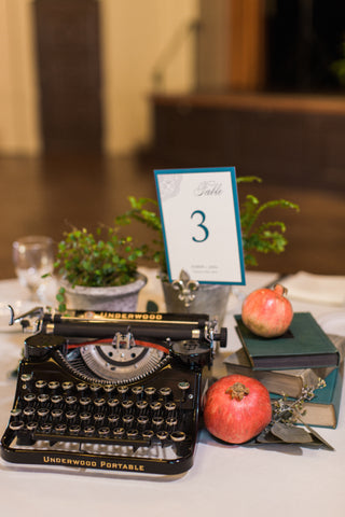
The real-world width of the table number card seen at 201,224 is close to 12 centimetres.
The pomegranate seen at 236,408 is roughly 9 centimetres across.
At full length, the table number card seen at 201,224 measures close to 19 centimetres.
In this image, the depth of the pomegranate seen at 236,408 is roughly 129 centimetres.
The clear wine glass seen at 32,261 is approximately 8 centimetres in width.
